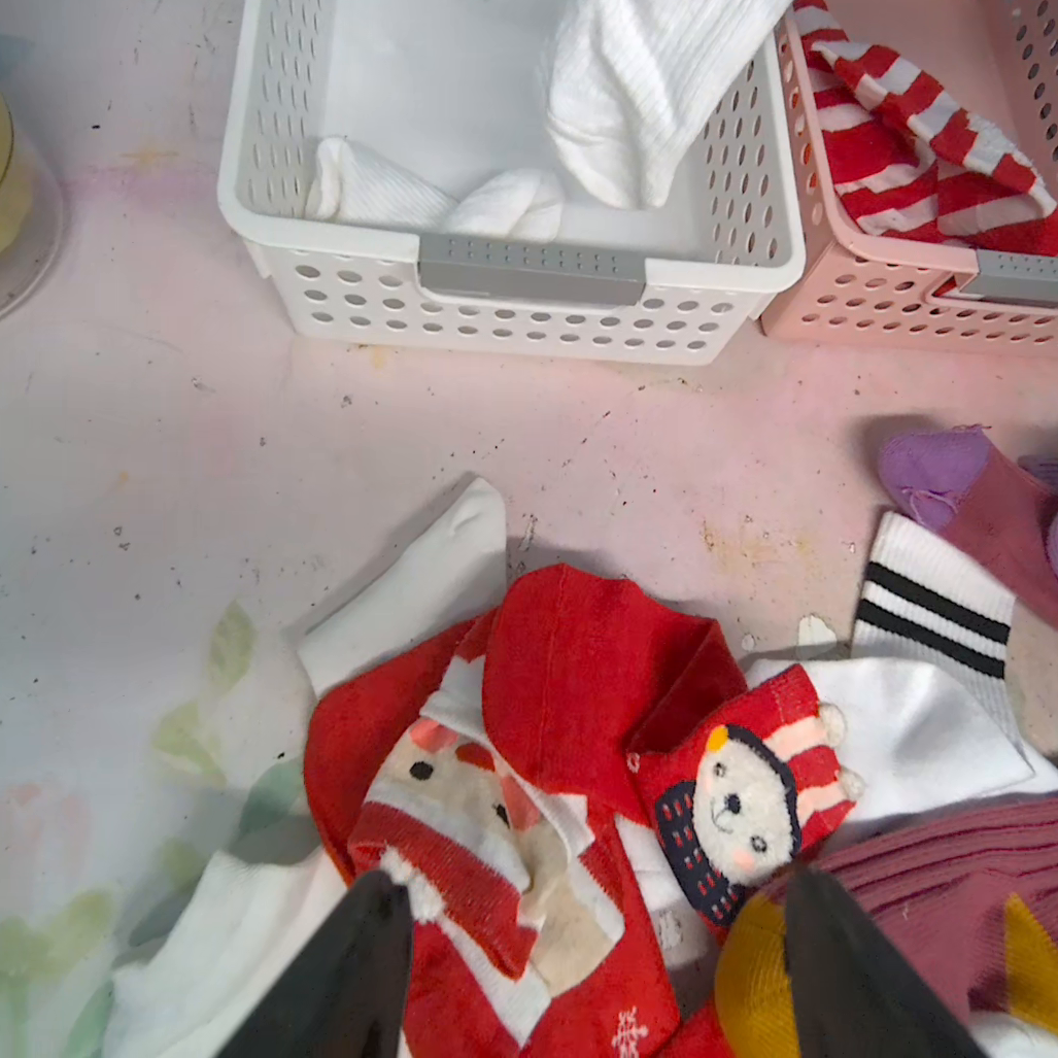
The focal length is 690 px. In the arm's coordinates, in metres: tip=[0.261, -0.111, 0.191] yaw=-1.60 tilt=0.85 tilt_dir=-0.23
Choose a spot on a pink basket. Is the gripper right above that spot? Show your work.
Pink basket: at (1005, 305)
Spot straight below the gripper: (505, 814)
Error right in the picture: about 0.220 m
Error up in the picture: about 0.197 m
Picture right, in the arm's axes = (cos(yaw), sin(yaw)) = (cos(-1.60), sin(-1.60)) = (-0.029, -1.000)
Picture up, in the arm's axes = (-sin(yaw), cos(yaw)) = (1.000, -0.029)
Move = error right * picture right + error up * picture up = 0.220 * (-0.029, -1.000) + 0.197 * (1.000, -0.029) = (0.191, -0.226) m
Target = tip + move = (0.261, -0.111) + (0.191, -0.226) = (0.452, -0.337) m
Length of the move = sqrt(0.191^2 + (-0.226)^2) = 0.296 m
Lined up (within 0.02 m)? 0.296 >= 0.02, so no
